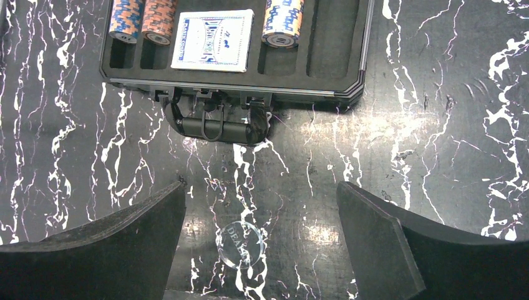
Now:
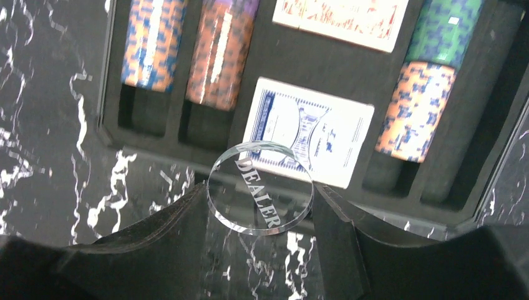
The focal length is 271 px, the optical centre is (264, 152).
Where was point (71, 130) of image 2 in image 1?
[98, 94]
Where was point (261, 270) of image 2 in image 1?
[216, 187]
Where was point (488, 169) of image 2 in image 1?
[359, 35]
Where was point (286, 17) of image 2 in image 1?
out of view
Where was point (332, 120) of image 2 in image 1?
[225, 25]
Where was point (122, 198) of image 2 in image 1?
[122, 137]
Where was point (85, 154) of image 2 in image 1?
[104, 108]
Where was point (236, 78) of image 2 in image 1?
[168, 15]
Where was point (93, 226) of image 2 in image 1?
[104, 162]
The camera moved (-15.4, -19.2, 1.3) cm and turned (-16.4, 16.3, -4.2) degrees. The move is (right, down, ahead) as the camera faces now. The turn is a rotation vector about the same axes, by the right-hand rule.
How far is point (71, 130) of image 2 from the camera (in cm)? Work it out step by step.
Match in image 1: (98, 94)
Lens distortion: small
Without the rotation = (98, 94) rotated by (16.4, -16.3, 4.2) degrees = (-63, -50)
Disparity in y = -50 - 130 = -180 px
Pixels from centre = -50 - 152 = -202 px
Depth = (focal length * move down - pixels from centre * move ahead) / disparity = (271 * (-19.2) - (-202) * 1.3) / (-180) = (-5203.2 - (-262.6)) / (-180) = -4940.6 / (-180) = 27.4 cm
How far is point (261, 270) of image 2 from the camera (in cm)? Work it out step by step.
Match in image 1: (216, 187)
Lens distortion: small
Without the rotation = (216, 187) rotated by (16.4, -16.3, 4.2) degrees = (129, 101)
Disparity in y = 101 - 270 = -169 px
Pixels from centre = 101 - 152 = -51 px
Depth = (focal length * move down - pixels from centre * move ahead) / disparity = (271 * (-19.2) - (-51) * 1.3) / (-169) = (-5203.2 - (-66.3)) / (-169) = -5136.9 / (-169) = 30.4 cm
